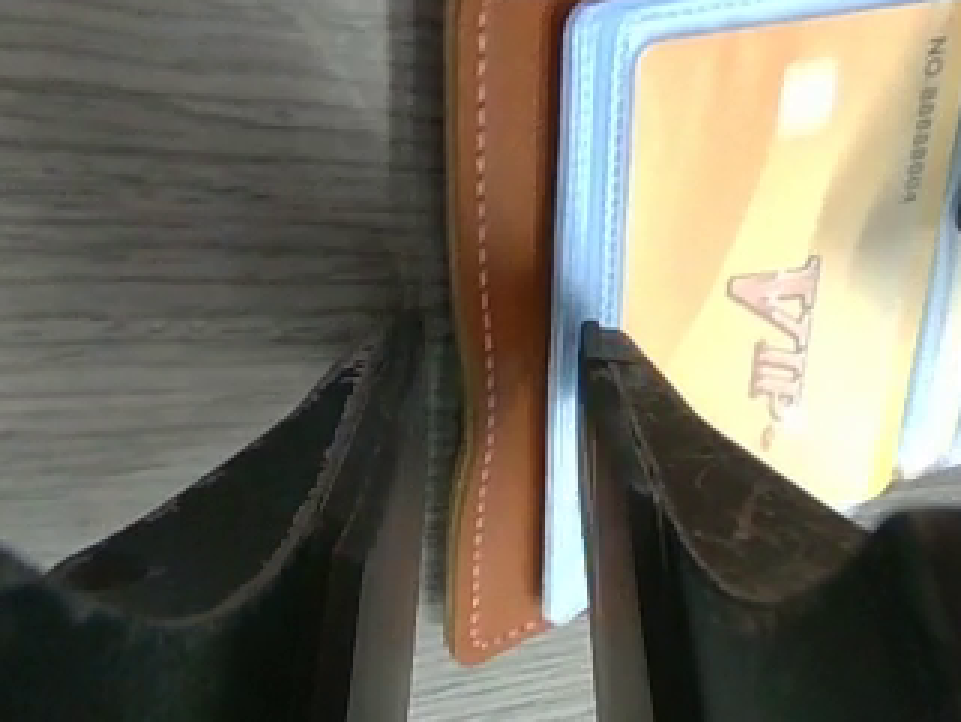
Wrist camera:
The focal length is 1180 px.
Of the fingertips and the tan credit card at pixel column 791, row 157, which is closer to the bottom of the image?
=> The fingertips.
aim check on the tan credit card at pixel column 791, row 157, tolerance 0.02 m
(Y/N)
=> N.
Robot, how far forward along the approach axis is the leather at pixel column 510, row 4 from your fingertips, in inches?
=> 0.9 in.
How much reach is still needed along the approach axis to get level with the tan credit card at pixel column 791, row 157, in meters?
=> 0.024 m.
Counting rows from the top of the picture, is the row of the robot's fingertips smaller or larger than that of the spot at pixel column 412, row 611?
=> Smaller.
